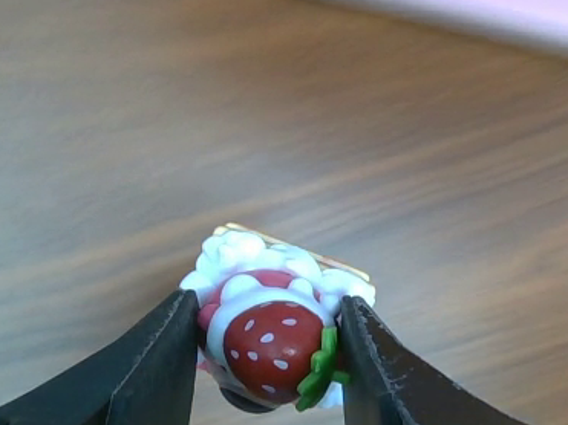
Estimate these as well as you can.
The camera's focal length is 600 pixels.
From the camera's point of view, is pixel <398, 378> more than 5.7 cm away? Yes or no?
yes
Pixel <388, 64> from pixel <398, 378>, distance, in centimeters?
21.2
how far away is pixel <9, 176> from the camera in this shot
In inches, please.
9.6
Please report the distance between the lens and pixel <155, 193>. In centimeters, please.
25.5
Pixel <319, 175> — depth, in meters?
0.269
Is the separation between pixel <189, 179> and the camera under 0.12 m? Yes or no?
no
